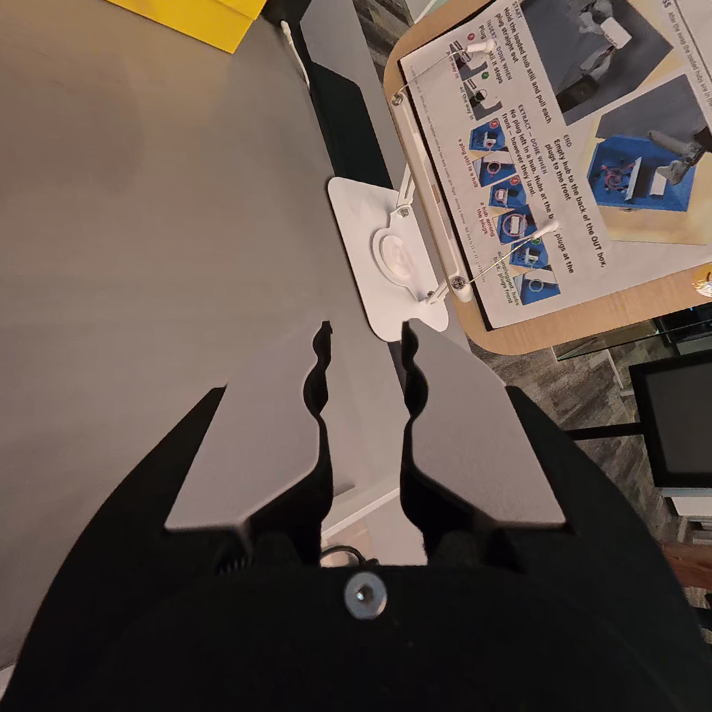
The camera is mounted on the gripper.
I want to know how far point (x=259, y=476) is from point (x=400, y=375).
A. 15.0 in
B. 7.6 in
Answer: A. 15.0 in
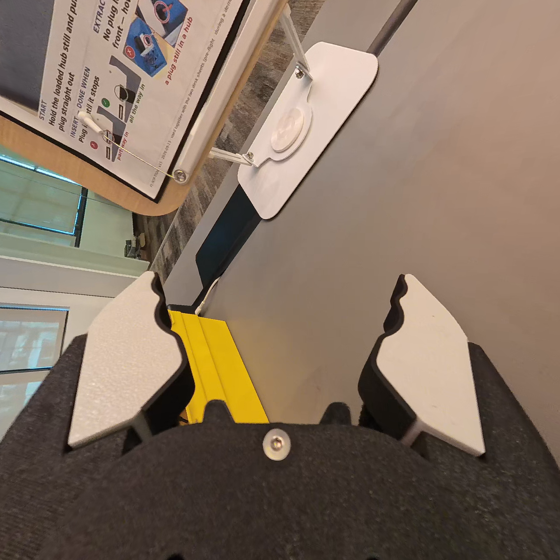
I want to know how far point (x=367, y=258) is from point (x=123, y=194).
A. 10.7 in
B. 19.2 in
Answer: A. 10.7 in
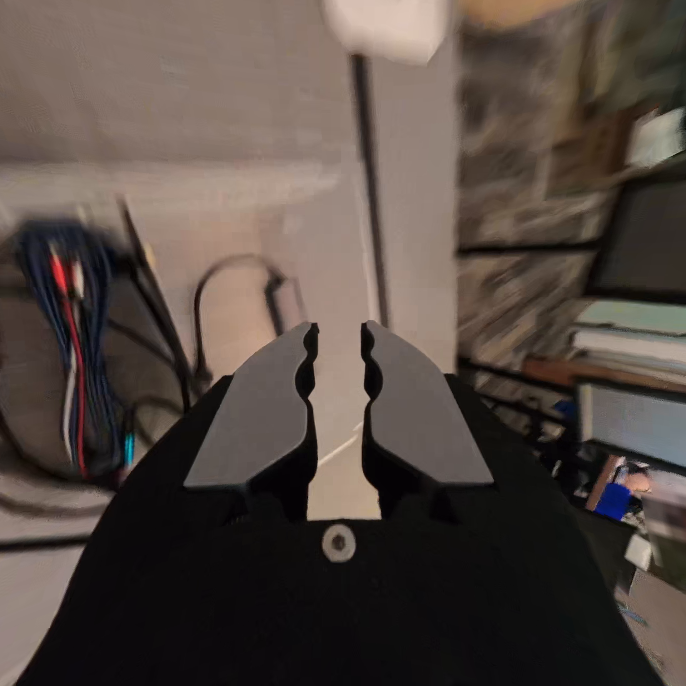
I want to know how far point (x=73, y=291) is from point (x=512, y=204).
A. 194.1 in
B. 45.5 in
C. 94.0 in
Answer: C. 94.0 in
